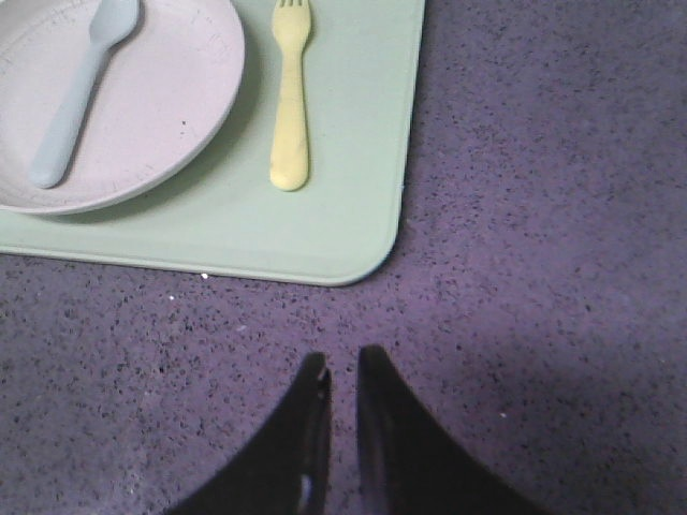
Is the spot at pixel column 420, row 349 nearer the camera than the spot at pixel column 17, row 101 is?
Yes
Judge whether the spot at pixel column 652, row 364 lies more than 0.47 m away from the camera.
No
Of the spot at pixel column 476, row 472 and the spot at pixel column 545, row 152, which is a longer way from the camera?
spot at pixel column 545, row 152
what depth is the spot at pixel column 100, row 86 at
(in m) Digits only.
0.347
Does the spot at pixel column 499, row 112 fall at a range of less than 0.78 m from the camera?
Yes
